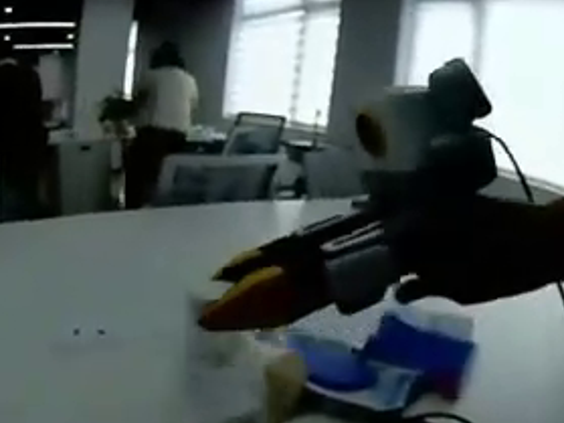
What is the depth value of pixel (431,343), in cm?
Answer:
47.7
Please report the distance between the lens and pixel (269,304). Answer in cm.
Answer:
20.9
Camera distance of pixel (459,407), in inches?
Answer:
15.7
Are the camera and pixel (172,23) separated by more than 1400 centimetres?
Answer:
no
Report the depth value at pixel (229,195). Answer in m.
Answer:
1.280
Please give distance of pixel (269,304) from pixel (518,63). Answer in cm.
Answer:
257.3
